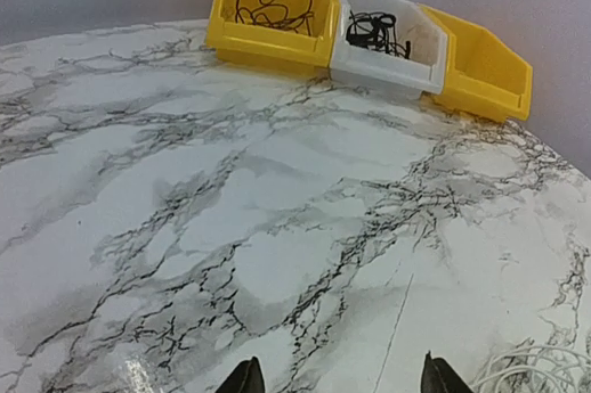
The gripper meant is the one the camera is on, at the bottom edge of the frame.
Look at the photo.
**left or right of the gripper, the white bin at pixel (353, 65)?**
right

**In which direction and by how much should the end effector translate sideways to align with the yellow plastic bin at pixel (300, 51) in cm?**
left: 3.8

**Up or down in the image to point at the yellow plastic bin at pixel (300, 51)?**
up

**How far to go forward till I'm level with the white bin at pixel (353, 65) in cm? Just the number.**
30.8

